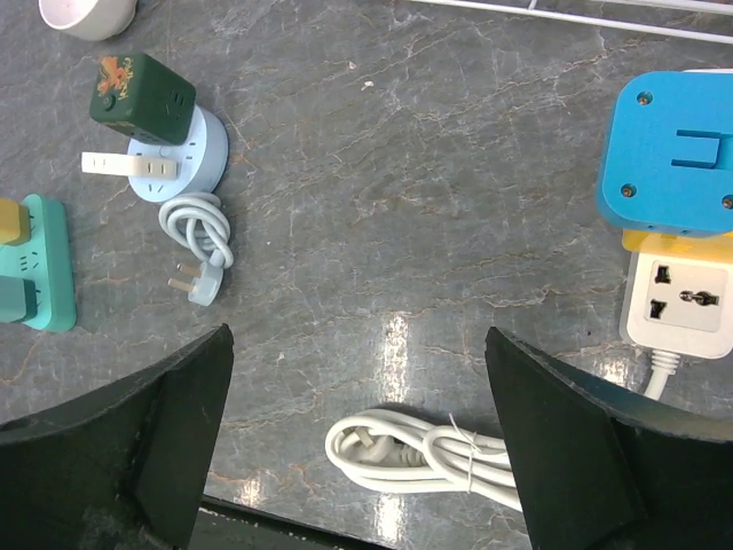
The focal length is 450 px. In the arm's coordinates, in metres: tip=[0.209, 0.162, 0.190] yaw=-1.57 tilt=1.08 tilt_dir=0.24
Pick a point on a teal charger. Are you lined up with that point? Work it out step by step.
Teal charger: pixel (665, 178)
Spot straight below the gripper: (467, 343)
Offset right in the image ~ 0.105 m
Offset up in the image ~ 0.063 m
Image right, in the arm's axes = (cos(yaw), sin(yaw)) = (cos(-1.57), sin(-1.57)) = (0.001, -1.000)
Image up, in the arm's axes = (-sin(yaw), cos(yaw)) = (1.000, 0.001)
Move = offset right * image right + offset up * image up = 0.105 * (0.001, -1.000) + 0.063 * (1.000, 0.001) = (0.063, -0.105) m
Goal = tip + move = (0.209, 0.162) + (0.063, -0.105) = (0.272, 0.057) m
Distance to move = sqrt(0.063**2 + (-0.105)**2) = 0.122 m
Lined up (within 0.02 m)? 0.122 >= 0.02, so no
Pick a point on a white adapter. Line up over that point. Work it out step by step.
White adapter: pixel (678, 300)
Spot straight below the gripper: (467, 343)
Offset right in the image ~ 0.120 m
Offset up in the image ~ 0.020 m
Image right, in the arm's axes = (cos(yaw), sin(yaw)) = (cos(-1.57), sin(-1.57)) = (0.001, -1.000)
Image up, in the arm's axes = (-sin(yaw), cos(yaw)) = (1.000, 0.001)
Move = offset right * image right + offset up * image up = 0.120 * (0.001, -1.000) + 0.020 * (1.000, 0.001) = (0.020, -0.120) m
Goal = tip + move = (0.209, 0.162) + (0.020, -0.120) = (0.229, 0.042) m
Distance to move = sqrt(0.020**2 + (-0.120)**2) = 0.122 m
Lined up before moving (within 0.02 m)? 0.122 >= 0.02, so no
